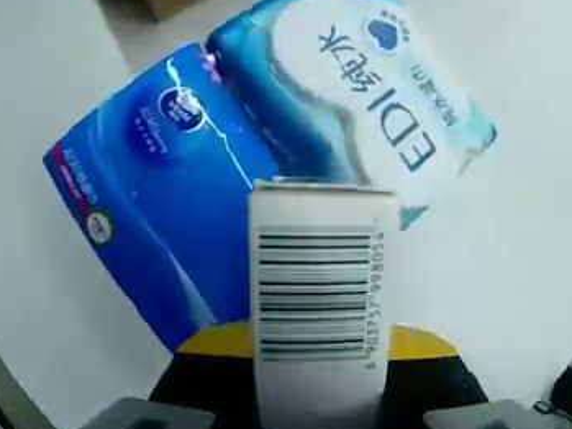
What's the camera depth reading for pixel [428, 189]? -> about 13.9 centimeters
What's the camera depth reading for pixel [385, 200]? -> about 6.1 centimeters
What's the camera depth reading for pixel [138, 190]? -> about 13.3 centimeters
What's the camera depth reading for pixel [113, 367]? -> about 19.6 centimeters
